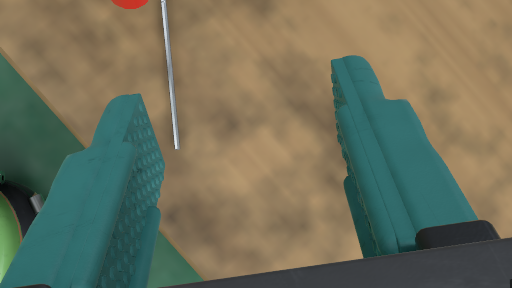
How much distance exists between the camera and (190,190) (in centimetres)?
32.3

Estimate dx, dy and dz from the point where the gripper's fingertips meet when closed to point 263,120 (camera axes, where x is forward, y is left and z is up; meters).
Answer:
(0.181, -0.009, 0.007)

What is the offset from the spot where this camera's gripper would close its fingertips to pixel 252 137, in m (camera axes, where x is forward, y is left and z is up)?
(0.179, -0.002, -0.005)

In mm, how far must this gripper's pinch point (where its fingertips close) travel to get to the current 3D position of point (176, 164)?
178

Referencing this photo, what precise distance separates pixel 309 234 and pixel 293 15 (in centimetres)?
15.3

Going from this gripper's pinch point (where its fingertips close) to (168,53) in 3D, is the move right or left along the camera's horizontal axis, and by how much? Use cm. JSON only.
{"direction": "left", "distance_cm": 5.4}

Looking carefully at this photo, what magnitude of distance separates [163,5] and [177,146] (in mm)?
95

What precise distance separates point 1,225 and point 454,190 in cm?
88.8

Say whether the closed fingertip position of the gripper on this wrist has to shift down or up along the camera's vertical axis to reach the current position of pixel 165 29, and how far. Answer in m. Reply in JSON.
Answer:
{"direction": "up", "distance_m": 0.067}

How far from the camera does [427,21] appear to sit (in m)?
0.360

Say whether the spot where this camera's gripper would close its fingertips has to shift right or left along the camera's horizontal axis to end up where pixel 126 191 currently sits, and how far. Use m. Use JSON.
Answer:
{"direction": "left", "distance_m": 0.028}

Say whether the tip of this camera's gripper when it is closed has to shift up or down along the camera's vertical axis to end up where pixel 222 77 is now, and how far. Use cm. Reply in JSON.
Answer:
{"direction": "up", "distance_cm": 3.6}

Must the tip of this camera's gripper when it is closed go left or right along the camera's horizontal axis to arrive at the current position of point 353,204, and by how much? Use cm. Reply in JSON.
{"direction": "right", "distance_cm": 2.9}

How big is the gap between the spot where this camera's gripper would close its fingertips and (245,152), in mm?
178

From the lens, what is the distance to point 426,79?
0.355 metres

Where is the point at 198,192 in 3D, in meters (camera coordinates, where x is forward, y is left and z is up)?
(0.323, 0.038, -0.032)

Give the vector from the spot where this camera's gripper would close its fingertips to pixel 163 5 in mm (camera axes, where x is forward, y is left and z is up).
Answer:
(175, 58, 84)

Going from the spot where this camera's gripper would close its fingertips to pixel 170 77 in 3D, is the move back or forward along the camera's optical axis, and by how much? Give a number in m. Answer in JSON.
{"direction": "forward", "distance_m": 0.171}

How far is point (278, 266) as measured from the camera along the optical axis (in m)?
0.326

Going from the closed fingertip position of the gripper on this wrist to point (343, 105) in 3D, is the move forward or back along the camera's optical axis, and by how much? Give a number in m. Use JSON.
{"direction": "back", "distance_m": 0.031}
